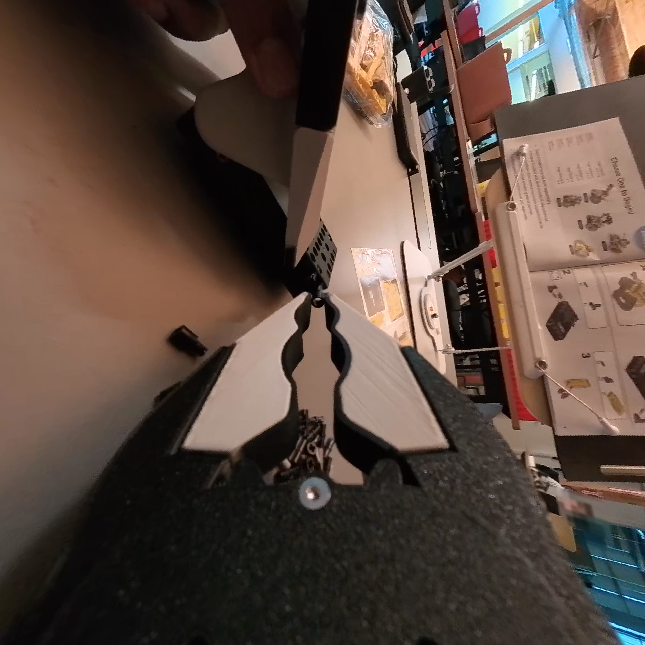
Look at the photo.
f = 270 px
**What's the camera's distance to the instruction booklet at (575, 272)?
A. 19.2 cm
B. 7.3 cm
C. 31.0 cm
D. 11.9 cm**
C

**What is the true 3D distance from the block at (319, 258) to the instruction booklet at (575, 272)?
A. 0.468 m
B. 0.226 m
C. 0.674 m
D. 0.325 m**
D

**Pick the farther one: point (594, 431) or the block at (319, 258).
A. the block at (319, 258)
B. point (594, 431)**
B

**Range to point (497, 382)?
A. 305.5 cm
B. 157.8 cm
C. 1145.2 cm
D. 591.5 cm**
B

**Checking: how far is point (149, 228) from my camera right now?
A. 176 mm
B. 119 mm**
B

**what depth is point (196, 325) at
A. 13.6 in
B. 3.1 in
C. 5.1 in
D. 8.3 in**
C

